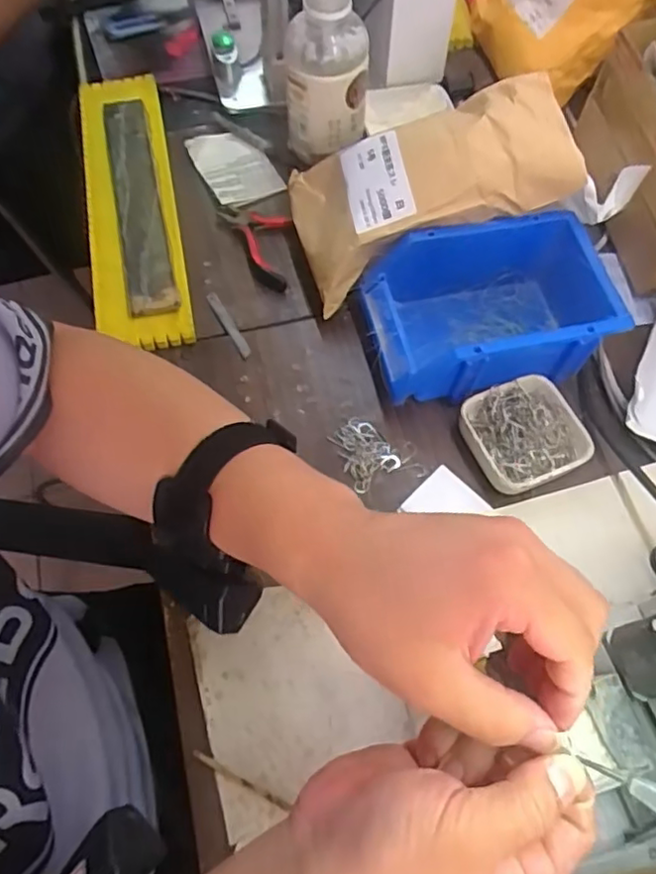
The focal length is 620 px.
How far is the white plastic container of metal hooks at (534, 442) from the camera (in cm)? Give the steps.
Opposite edges: (475, 460), (573, 411)
Actual size ≈ 8.6 cm
Apparent size = √((573 − 475)² + (460 − 411)²) = 110 px
Depth = focal length × actual size ÷ apparent size = 620 × 8.6 ÷ 110 = 48.5 cm
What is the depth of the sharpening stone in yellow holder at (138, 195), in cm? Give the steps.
Opposite edges: (109, 81), (149, 350)
Actual size ≈ 26.1 cm
Apparent size = √((149 − 109)² + (350 − 81)²) = 272 px
Depth = focal length × actual size ÷ apparent size = 620 × 26.1 ÷ 272 = 59.5 cm
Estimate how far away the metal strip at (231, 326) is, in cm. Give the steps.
Opposite edges: (208, 293), (249, 357)
Actual size ≈ 6.7 cm
Apparent size = √((249 − 208)² + (357 − 293)²) = 76 px
Depth = focal length × actual size ÷ apparent size = 620 × 6.7 ÷ 76 = 54.7 cm
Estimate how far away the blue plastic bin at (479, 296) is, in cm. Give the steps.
Opposite edges: (369, 331), (613, 285)
Actual size ≈ 20.3 cm
Apparent size = √((613 − 369)² + (331 − 285)²) = 248 px
Depth = focal length × actual size ÷ apparent size = 620 × 20.3 ÷ 248 = 50.8 cm
